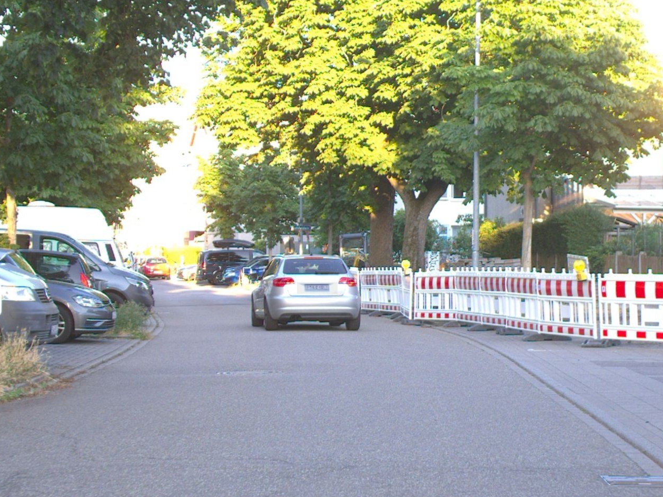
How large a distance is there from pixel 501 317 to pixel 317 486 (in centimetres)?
2221

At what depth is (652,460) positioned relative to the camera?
13.3 meters

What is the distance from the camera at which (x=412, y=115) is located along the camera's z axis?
172ft

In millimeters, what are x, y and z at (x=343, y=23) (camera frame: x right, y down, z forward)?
(355, -6497, 52670)

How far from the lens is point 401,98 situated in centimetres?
5096

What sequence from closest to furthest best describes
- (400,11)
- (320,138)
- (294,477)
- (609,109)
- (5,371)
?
(294,477)
(5,371)
(609,109)
(400,11)
(320,138)

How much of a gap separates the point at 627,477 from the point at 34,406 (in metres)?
7.51

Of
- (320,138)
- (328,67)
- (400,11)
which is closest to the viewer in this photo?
(400,11)

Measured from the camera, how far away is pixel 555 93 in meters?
35.6

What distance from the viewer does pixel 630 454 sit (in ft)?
44.9

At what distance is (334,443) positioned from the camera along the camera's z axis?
13935 mm

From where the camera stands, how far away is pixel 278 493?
11.0 metres

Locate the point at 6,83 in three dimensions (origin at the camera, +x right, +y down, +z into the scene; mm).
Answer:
(-5696, -2872, 31830)

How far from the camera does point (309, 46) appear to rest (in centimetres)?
5208

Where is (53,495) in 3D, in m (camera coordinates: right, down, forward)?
(-1.69, 1.49, 11.00)

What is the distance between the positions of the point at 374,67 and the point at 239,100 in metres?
4.45

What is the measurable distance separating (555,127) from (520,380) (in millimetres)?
14937

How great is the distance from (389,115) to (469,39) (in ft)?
20.8

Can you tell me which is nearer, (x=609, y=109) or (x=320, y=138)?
(x=609, y=109)

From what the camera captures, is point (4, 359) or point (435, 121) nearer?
point (4, 359)

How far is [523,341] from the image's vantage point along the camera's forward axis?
29714 millimetres

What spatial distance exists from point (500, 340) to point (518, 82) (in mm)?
11531

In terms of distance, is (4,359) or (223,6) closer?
(4,359)
